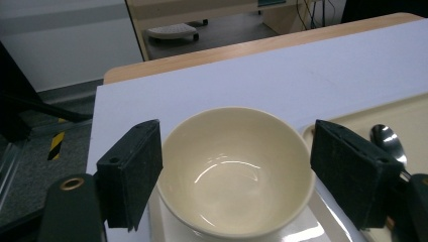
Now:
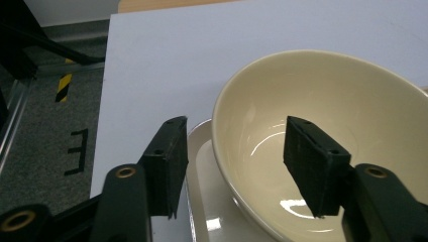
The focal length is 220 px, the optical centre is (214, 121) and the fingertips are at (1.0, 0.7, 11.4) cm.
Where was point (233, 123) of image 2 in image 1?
[176, 160]
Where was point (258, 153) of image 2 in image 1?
[202, 180]
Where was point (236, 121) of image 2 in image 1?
[178, 159]
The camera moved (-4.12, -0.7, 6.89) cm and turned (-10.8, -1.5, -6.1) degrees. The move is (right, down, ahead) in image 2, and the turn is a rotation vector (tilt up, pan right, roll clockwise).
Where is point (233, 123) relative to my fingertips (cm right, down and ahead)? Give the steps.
Same point in image 1: (176, 160)
Lens distortion: small
Corrected for the turn = (176, 160) rotated by (10.8, 1.5, 6.1) degrees = (181, 114)
Shift in x = 181 − 233 = -52 px
Pixels from centre = 181 − 214 = -33 px
Depth = (focal length × move right − pixels from centre × move ahead) / shift = (220 × (-4.12) − (-33) × 6.89) / (-52) = (-906.4 − (-227.37)) / (-52) = -679.03 / (-52) = 13.1 cm
Right of the camera = (x − centre x) × depth / focal length = (233 − 214) × 13.1 / 220 = 1.1 cm
Down from the camera = (y − centre y) × depth / focal length = (123 − 121) × 13.1 / 220 = 0.1 cm
Offset = (right, down, depth) − fingertips = (1.1, 0.1, 13.1) − (1.0, 0.7, 11.4) = (0.1, -0.6, 1.7) cm
Is that point where the fingertips would close? no
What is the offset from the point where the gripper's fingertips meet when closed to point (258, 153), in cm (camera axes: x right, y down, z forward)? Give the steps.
Same point in image 1: (202, 180)
Lens distortion: small
Corrected for the turn = (202, 180) rotated by (10.8, 1.5, 6.1) degrees = (204, 136)
Shift in x = 204 − 258 = -54 px
Pixels from centre = 204 − 214 = -10 px
Depth = (focal length × move right − pixels from centre × move ahead) / shift = (220 × (-4.12) − (-10) × 6.89) / (-54) = (-906.4 − (-68.9)) / (-54) = -837.5 / (-54) = 15.5 cm
Right of the camera = (x − centre x) × depth / focal length = (258 − 214) × 15.5 / 220 = 3.1 cm
Down from the camera = (y − centre y) × depth / focal length = (153 − 121) × 15.5 / 220 = 2.3 cm
Offset = (right, down, depth) − fingertips = (3.1, 2.3, 15.5) − (1.0, 0.7, 11.4) = (2.1, 1.6, 4.1) cm
Is that point where the fingertips would close? no
